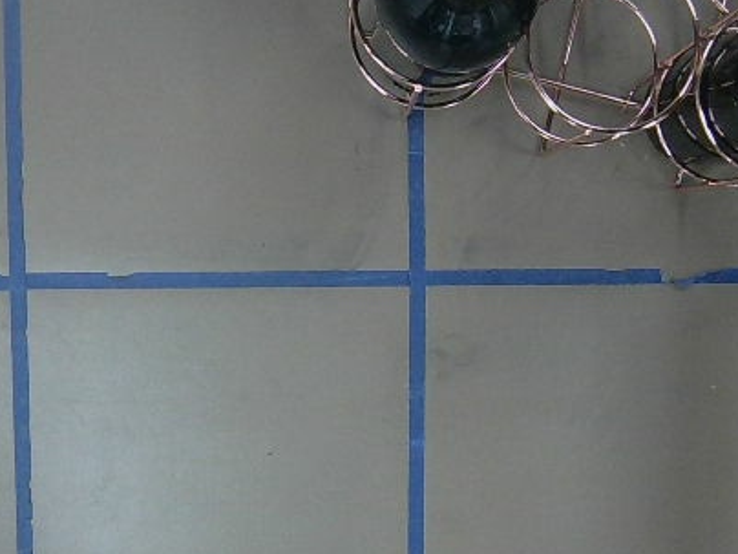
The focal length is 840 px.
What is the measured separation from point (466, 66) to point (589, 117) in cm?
18.4

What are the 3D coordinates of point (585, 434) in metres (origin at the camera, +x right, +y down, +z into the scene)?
(0.137, 0.099, 0.529)

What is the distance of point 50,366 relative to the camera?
0.520 meters

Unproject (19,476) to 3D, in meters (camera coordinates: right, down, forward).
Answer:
(-0.217, 0.124, 0.522)

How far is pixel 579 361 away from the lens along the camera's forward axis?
20.77 inches

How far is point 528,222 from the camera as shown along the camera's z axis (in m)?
0.524

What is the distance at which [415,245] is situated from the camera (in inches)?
20.57

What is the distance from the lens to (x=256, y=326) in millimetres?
522

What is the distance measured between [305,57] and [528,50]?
0.134 meters

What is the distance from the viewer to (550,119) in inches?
20.41

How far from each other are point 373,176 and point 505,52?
171 millimetres

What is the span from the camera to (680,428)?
53.1 cm

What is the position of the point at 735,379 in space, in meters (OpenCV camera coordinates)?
(0.232, 0.065, 0.531)

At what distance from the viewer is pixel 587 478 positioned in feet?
1.741

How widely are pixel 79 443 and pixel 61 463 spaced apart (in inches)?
0.67

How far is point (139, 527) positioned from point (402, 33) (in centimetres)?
34.5

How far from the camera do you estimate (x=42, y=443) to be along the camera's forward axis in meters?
0.521

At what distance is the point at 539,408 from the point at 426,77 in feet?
0.718
